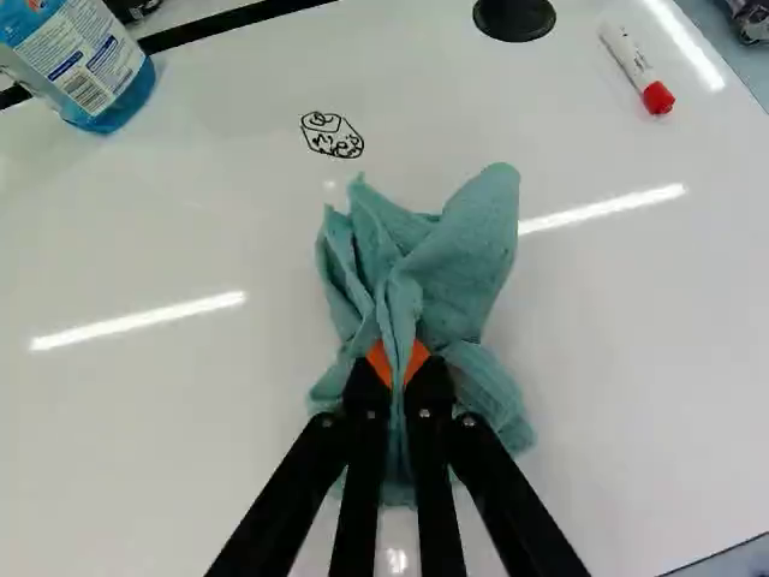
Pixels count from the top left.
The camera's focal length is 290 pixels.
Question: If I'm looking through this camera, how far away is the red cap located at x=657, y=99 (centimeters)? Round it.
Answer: 25 cm.

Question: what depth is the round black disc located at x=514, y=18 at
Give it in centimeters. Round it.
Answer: 30 cm.

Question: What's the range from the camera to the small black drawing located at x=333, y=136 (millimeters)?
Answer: 280 mm.

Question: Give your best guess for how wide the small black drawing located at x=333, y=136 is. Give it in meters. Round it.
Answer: 0.06 m.

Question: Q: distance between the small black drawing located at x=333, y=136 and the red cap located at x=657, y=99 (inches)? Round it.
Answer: 12 in.

